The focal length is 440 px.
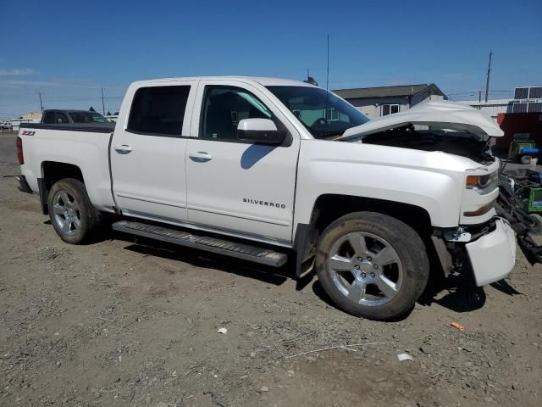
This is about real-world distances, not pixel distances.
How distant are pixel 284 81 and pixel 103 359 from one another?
3.15 metres

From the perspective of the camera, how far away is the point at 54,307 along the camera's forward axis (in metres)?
3.98

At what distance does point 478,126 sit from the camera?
3.45m

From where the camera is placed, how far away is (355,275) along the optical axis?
12.0ft

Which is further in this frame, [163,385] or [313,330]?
[313,330]

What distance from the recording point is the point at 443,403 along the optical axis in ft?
8.66

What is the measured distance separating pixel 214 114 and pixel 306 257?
5.54 ft

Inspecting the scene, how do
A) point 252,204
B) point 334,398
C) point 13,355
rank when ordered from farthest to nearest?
point 252,204
point 13,355
point 334,398

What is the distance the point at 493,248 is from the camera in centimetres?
329

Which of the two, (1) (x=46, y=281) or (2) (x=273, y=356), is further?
(1) (x=46, y=281)

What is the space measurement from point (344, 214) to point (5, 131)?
5703 centimetres

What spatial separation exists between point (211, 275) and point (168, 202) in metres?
0.90

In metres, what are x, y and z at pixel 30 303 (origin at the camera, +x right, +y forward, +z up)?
(-2.24, 4.05, -0.93)

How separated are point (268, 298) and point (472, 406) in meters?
1.98

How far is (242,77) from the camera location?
429 cm

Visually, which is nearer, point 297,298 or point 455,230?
point 455,230

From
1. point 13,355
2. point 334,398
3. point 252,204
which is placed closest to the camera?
point 334,398

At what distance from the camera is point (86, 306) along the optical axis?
3994mm

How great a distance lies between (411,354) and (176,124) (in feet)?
10.1

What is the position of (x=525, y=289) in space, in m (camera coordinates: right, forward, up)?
(2.48, 4.25, -0.84)

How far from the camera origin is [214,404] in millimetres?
2643

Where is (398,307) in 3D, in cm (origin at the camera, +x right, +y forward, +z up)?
(102, 348, -83)

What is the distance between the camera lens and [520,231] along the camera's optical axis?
4.14m
